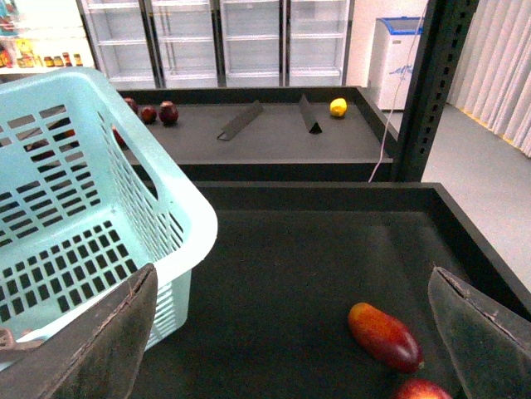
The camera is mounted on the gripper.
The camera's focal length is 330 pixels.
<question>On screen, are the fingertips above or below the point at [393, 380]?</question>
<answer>The fingertips appear above the point at [393, 380] in the photo.</answer>
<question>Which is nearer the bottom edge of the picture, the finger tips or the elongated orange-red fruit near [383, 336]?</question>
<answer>The elongated orange-red fruit near [383, 336] is nearer the bottom of the picture than the finger tips.</answer>
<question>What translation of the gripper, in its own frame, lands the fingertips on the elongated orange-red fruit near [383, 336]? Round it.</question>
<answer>Head 16cm to the right, 33cm down and 24cm forward.</answer>
